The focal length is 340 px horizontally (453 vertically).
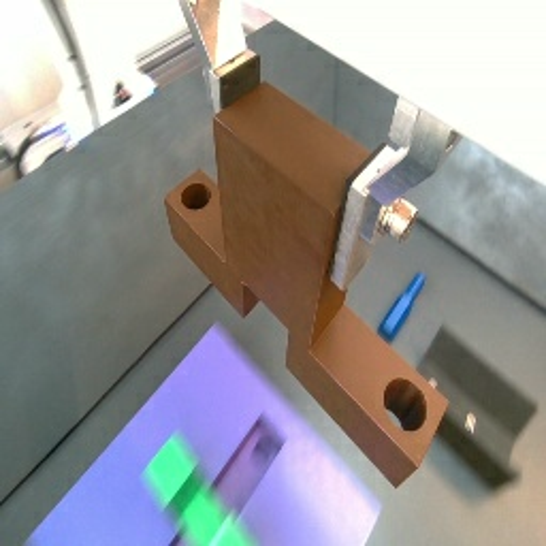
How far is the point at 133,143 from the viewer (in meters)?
0.420

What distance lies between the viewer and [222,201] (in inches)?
6.49

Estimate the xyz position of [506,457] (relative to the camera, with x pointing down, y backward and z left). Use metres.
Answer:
(0.157, -0.379, -0.275)

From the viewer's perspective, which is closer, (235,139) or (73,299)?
(235,139)

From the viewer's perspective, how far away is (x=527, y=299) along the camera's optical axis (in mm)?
489

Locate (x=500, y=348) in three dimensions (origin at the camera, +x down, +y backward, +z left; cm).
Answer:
(7.5, -45.2, -31.9)

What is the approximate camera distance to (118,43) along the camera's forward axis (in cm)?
51.6

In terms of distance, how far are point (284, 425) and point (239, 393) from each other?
0.179 ft

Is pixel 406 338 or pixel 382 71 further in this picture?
pixel 406 338

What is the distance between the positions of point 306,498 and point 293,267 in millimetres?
237

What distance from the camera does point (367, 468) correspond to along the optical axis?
380 mm

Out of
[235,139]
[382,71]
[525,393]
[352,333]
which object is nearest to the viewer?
[382,71]

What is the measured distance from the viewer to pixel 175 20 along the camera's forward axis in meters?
0.913

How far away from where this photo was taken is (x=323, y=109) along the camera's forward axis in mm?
611

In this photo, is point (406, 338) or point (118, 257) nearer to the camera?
point (118, 257)

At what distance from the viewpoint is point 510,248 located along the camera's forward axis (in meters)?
0.493

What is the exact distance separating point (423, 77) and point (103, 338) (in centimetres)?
42.1

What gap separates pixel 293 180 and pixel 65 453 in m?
0.402

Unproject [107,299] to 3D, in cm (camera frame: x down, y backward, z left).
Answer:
(2.2, -41.0, 19.6)

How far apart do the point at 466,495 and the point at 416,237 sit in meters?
0.293

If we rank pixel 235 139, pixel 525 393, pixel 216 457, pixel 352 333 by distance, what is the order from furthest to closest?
pixel 525 393 > pixel 216 457 > pixel 352 333 > pixel 235 139

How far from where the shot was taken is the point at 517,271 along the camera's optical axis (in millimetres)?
489

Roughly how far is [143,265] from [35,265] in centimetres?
11.8
